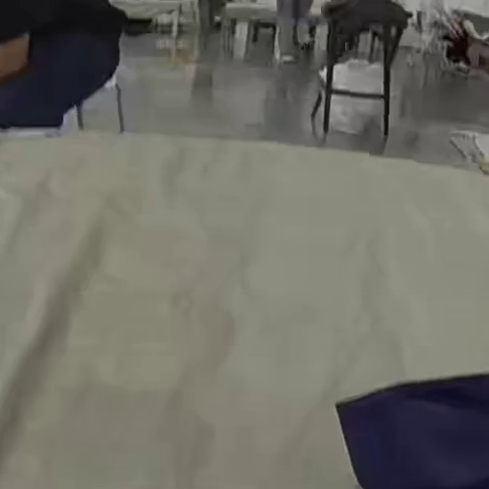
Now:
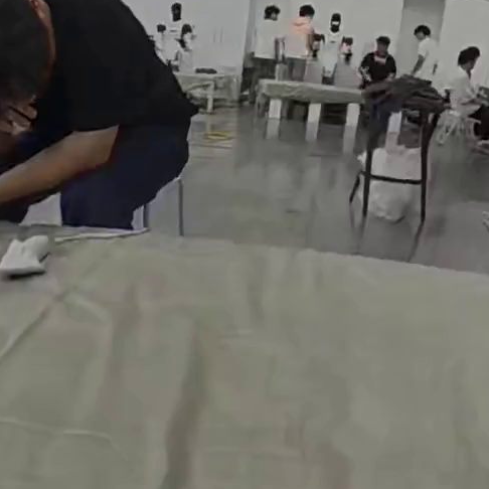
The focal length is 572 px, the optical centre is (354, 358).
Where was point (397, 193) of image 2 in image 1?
[359, 107]
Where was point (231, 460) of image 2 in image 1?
[111, 320]
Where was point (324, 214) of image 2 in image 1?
[287, 131]
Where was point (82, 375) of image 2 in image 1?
out of view
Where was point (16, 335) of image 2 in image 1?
out of view
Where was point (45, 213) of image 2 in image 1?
out of view
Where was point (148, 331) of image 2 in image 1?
[54, 211]
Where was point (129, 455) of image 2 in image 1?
[8, 319]
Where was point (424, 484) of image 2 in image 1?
[316, 343]
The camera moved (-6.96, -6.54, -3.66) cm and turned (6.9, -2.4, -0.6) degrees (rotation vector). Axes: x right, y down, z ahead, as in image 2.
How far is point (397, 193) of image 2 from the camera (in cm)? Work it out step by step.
Same point in image 1: (359, 107)
Lens distortion: too large to triangulate
Depth: about 300.8 cm
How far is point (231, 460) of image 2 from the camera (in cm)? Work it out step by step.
Same point in image 1: (111, 320)
Lens distortion: too large to triangulate
Depth: about 46.7 cm
